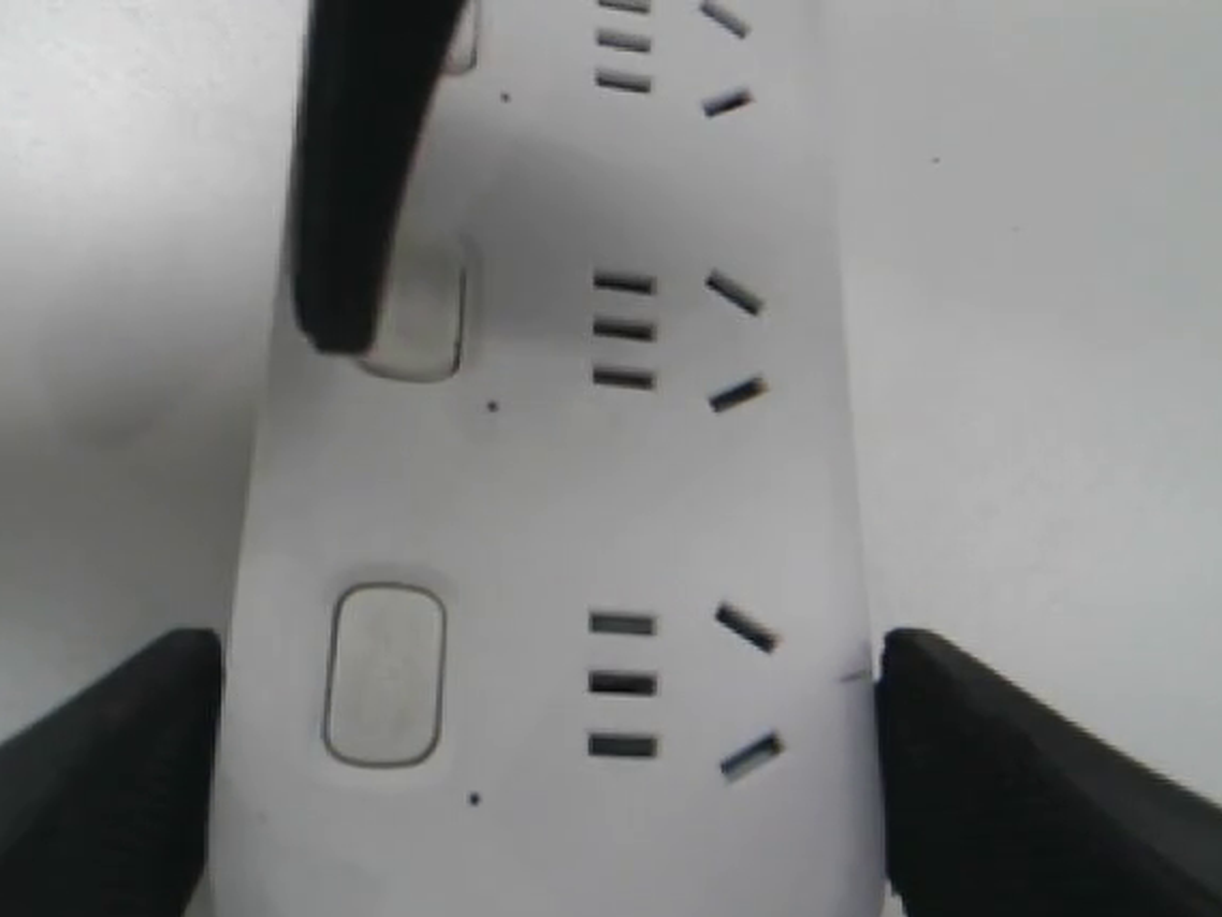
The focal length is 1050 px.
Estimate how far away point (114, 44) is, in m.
0.151
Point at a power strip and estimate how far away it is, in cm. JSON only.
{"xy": [550, 761], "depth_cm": 10.8}
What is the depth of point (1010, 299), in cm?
17.2
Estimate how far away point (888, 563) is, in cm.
15.3
